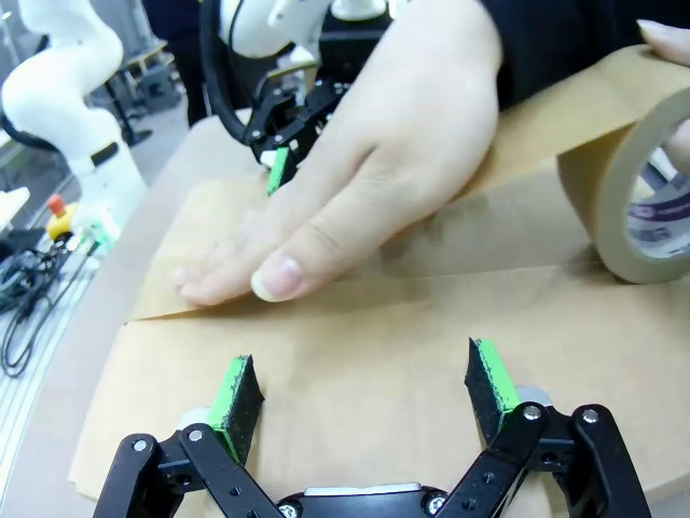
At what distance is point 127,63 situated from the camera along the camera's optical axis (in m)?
3.01

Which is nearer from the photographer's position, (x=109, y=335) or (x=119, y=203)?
(x=109, y=335)

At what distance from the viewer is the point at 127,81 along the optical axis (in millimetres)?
2982

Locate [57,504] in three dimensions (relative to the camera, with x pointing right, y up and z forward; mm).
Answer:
(-224, -184, 202)

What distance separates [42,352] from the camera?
49.1cm

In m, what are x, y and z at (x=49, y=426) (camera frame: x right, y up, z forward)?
(-0.263, -0.142, 0.255)

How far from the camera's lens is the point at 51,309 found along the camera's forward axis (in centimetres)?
55.7

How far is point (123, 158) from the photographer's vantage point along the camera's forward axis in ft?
1.90

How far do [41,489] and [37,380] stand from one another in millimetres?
335

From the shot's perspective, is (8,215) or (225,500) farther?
(8,215)

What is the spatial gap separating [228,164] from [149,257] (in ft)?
0.63

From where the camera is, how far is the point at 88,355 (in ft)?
1.02

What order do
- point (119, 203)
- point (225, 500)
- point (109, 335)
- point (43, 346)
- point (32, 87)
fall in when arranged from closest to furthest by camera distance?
point (225, 500) < point (109, 335) < point (32, 87) < point (43, 346) < point (119, 203)

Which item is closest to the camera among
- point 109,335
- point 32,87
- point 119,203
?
point 109,335

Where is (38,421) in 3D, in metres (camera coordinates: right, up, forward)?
(-0.282, -0.141, 0.258)

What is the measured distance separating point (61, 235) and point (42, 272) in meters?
0.11

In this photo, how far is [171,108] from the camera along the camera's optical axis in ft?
11.16

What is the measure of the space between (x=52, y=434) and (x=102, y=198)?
17.86 inches

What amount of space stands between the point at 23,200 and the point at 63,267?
0.31 m

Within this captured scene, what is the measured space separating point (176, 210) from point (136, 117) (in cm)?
354.4

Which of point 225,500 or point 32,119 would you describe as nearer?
point 225,500

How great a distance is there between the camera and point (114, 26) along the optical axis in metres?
3.07

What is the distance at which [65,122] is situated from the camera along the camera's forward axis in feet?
1.51
